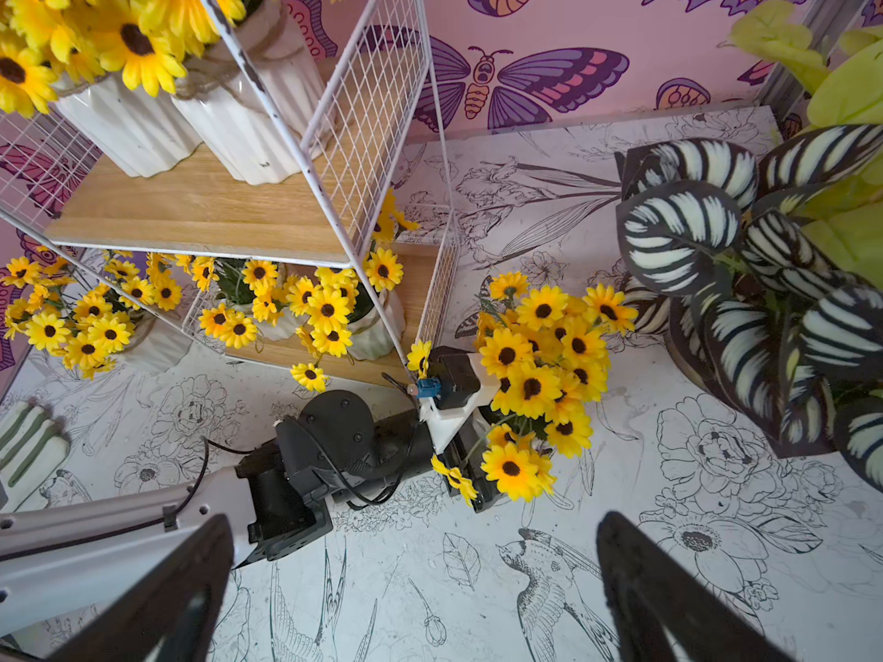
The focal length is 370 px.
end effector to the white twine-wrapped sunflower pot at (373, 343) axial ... 31 cm
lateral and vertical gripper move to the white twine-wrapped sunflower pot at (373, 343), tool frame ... left by 5 cm / down by 12 cm
